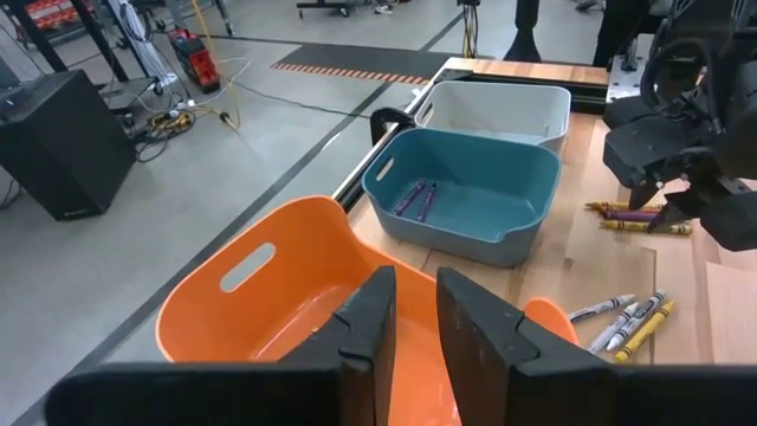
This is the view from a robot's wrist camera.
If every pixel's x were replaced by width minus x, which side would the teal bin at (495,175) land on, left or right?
Left.
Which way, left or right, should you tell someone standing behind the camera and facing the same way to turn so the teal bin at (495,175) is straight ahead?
Right.
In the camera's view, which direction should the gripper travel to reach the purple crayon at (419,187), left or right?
Right.
